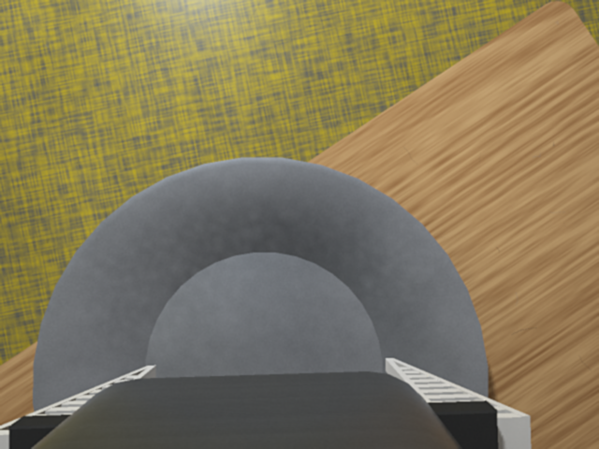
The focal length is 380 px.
Question: Does the surface at 149,5 fall at a range of less than 80 mm from the camera? (Y/N)
Answer: N

Question: Let me know the depth of the surface at 303,21. No need to be exact.
Answer: Roughly 185 mm from the viewpoint.

Question: So how far away from us is the plate at 256,284 in this picture? No need to be exact.
Answer: About 178 mm.

Question: Let me know the depth of the surface at 8,194. No need to be exact.
Answer: Somewhere near 183 mm.

Question: Not the pixel distance, the real one: how far is the surface at 141,247 from the surface at 480,349? No need to be exact.
Answer: Roughly 156 mm in a straight line.

